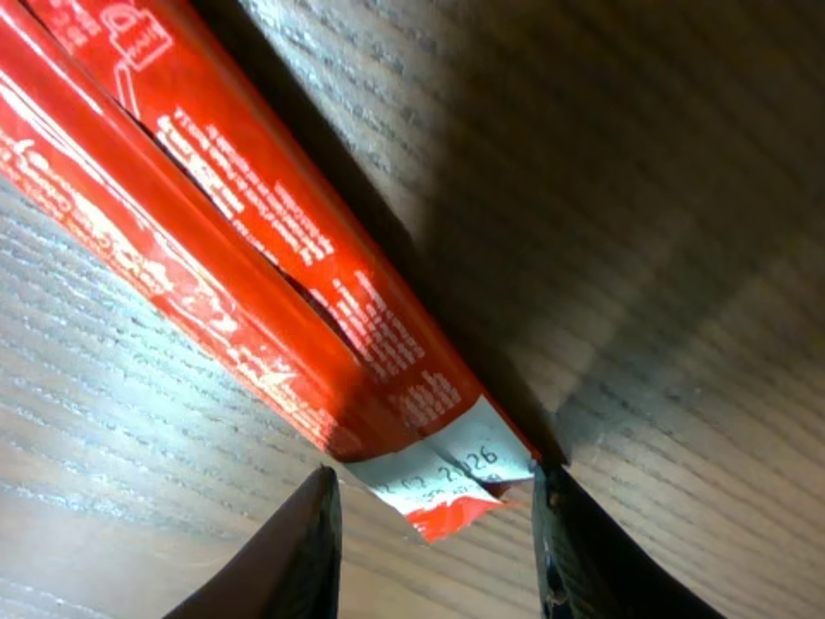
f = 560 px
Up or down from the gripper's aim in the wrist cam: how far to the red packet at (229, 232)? Approximately 2.0 inches up.
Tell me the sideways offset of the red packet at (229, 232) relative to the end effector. 0.9 inches left.
